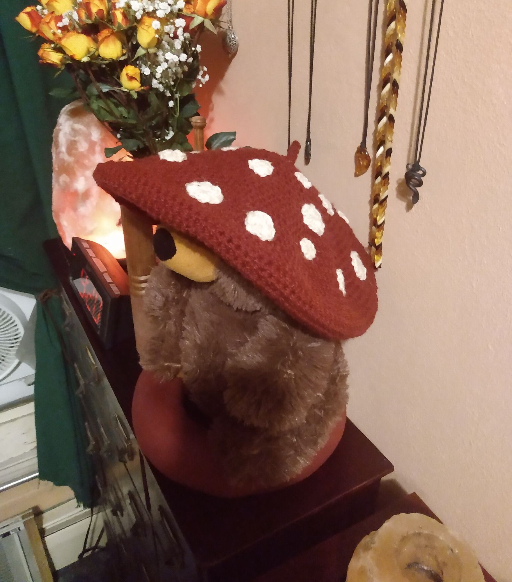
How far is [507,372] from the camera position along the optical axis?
0.44m

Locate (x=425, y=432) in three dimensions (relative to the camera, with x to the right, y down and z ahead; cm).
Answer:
(24, 20, 57)

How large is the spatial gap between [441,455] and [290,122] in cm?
54

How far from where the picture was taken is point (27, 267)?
112 cm

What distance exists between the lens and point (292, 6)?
578 millimetres

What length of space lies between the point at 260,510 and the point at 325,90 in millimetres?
572

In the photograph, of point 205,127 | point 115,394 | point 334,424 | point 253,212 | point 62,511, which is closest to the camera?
point 253,212

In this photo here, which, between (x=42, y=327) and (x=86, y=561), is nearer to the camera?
(x=42, y=327)

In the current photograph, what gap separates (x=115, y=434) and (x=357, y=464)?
477 millimetres

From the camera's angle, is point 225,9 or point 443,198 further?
point 225,9

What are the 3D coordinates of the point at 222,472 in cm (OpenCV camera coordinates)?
(-4, 22, 49)

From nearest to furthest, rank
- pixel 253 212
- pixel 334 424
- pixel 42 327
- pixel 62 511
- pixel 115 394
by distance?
pixel 253 212 → pixel 334 424 → pixel 115 394 → pixel 42 327 → pixel 62 511

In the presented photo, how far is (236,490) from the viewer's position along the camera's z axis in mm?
495

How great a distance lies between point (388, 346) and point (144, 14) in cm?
64

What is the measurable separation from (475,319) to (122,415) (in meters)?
0.53

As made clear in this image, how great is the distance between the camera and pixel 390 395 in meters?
0.61

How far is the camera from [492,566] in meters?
0.53

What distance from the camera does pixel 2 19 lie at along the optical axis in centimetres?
88

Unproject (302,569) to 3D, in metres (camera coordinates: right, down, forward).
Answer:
(0.06, 0.36, 0.53)

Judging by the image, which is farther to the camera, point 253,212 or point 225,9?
point 225,9

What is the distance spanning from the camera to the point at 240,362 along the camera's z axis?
0.41 metres

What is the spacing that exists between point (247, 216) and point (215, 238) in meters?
0.04

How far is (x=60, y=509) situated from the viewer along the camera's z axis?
142cm
